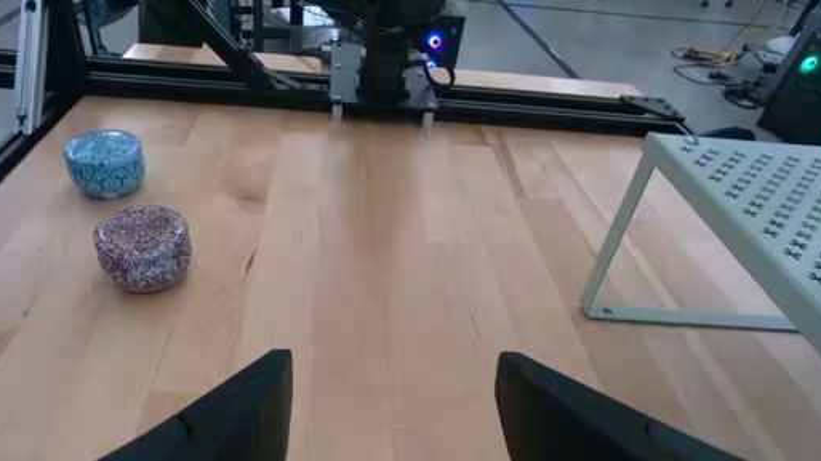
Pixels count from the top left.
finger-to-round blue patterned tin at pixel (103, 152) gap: 16.1 inches
